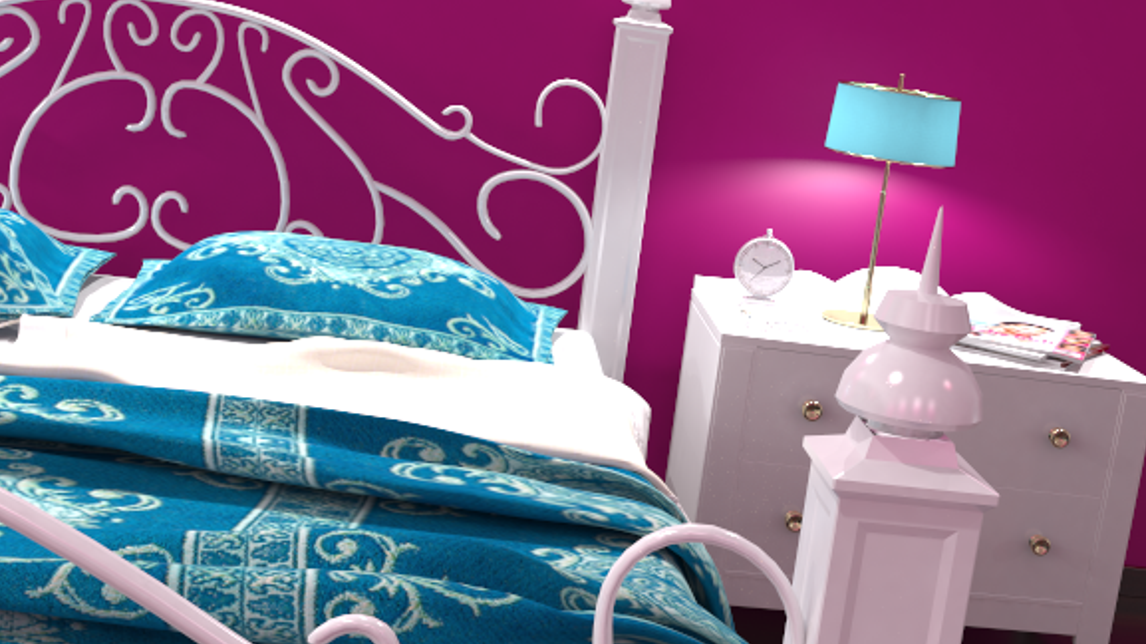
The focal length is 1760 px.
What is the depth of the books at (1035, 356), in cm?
309.6
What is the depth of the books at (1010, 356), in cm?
309.0
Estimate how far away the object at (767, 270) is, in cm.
308.6
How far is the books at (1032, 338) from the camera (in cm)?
308.7
